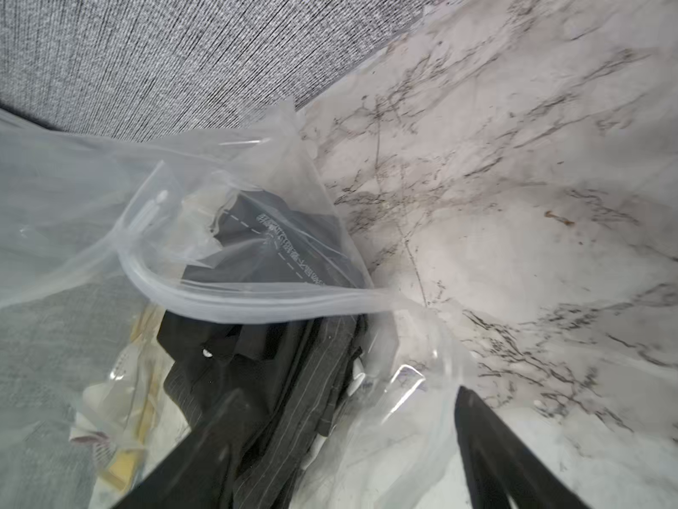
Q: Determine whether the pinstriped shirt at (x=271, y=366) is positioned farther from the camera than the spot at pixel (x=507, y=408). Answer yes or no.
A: yes
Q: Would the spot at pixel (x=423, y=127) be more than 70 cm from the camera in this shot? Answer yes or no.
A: no
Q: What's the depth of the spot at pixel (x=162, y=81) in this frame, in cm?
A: around 49.2 cm
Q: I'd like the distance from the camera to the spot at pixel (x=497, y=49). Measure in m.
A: around 0.254 m
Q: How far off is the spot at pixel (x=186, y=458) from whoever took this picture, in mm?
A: around 69 mm
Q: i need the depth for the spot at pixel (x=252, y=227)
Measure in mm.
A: around 239 mm
